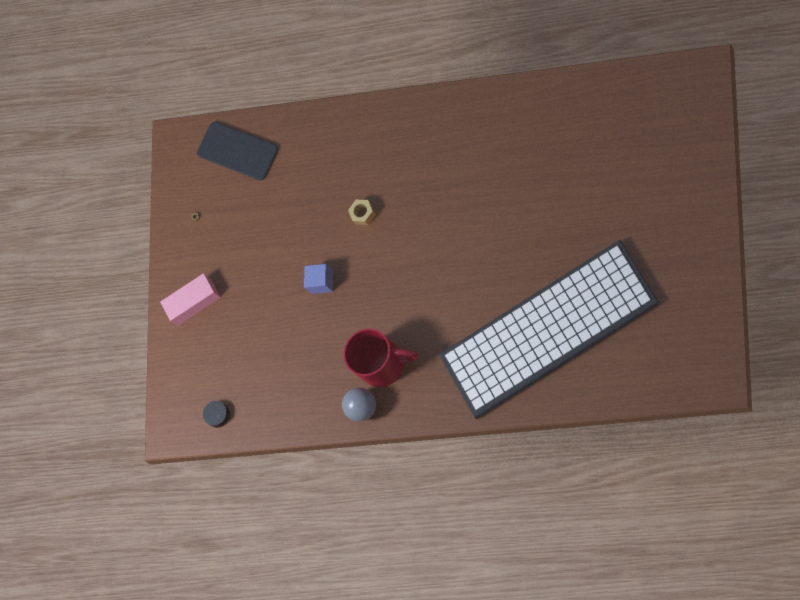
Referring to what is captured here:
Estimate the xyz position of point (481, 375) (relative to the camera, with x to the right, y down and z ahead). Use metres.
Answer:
(0.135, 0.125, 4.235)

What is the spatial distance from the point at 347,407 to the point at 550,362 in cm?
34.8

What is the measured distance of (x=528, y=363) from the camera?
4214mm

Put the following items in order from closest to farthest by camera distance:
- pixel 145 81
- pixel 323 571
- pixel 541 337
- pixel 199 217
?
pixel 541 337 → pixel 199 217 → pixel 323 571 → pixel 145 81

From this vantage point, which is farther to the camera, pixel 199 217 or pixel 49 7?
pixel 49 7

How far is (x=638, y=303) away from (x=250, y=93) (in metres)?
1.670

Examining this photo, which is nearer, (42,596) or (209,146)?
(209,146)

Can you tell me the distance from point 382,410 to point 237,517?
1.129 m

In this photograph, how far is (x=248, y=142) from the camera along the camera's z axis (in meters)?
4.505

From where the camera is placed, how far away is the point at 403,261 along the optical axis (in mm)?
4354

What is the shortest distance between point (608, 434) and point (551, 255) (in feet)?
3.096

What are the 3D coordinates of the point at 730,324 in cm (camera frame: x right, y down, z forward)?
(53.5, 4.0, 413.7)

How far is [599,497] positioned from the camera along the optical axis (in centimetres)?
510.2

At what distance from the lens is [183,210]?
4517mm

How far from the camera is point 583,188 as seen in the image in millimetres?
4286

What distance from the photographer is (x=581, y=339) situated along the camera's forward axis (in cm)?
419.3

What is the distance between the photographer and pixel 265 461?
5356 mm
